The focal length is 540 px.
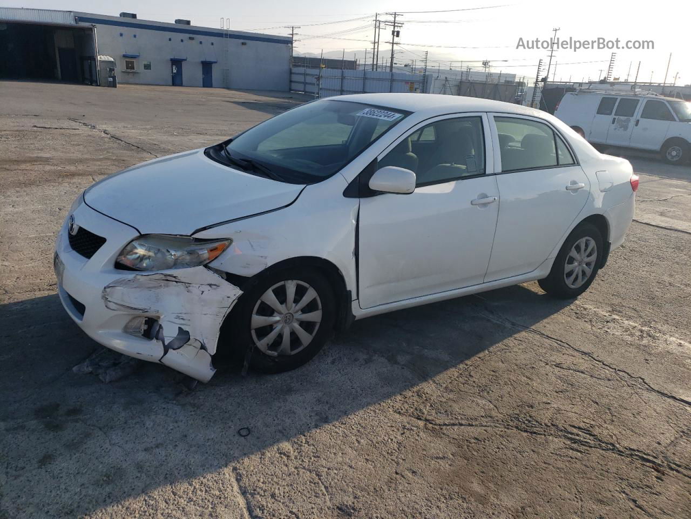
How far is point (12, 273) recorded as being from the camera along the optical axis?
15.2ft

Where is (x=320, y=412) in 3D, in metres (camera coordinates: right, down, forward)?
(-0.15, 0.89, 3.16)

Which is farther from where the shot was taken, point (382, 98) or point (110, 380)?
point (382, 98)

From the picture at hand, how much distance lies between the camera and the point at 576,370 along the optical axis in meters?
3.87

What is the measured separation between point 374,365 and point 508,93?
35.7m

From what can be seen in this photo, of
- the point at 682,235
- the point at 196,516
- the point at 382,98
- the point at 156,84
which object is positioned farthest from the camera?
the point at 156,84

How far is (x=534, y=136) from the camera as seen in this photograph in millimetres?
4621

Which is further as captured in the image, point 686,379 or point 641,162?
point 641,162

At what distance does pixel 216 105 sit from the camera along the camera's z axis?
87.7 ft

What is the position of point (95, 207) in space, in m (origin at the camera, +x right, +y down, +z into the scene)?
(-1.54, -0.32, 3.36)

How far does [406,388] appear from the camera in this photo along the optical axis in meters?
3.47

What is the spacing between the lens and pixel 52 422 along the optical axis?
285 centimetres

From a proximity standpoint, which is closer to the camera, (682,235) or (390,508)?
(390,508)

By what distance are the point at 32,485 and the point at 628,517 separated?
9.02ft

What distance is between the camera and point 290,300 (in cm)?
330

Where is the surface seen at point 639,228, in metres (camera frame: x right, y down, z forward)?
(4.29, -0.45, 7.92)

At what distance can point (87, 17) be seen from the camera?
136ft

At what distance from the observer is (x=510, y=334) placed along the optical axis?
4.34 meters

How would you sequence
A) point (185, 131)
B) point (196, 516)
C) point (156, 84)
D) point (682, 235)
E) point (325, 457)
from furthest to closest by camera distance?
point (156, 84) > point (185, 131) > point (682, 235) > point (325, 457) > point (196, 516)

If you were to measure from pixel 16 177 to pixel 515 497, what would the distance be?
26.8 ft

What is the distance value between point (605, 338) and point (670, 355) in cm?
47

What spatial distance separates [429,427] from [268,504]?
106 cm

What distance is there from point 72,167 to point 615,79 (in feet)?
129
